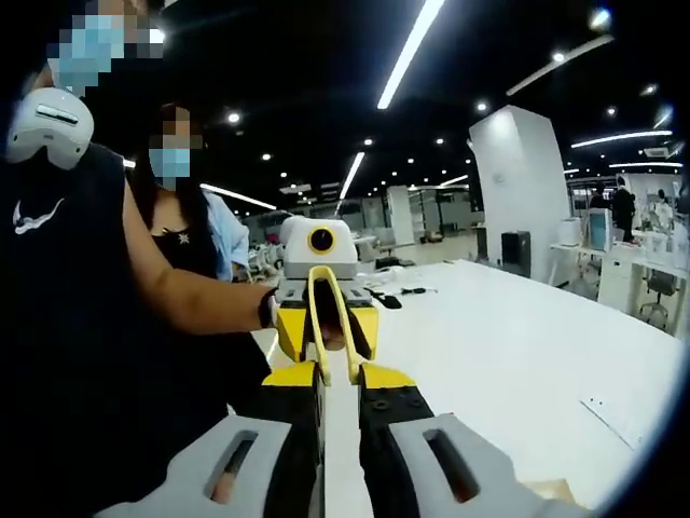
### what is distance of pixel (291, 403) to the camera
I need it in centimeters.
7.2cm

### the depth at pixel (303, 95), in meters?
2.301m

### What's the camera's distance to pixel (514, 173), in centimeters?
205.5cm

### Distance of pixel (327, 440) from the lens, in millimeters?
371mm

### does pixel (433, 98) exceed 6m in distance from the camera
No

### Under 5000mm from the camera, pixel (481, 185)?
Yes

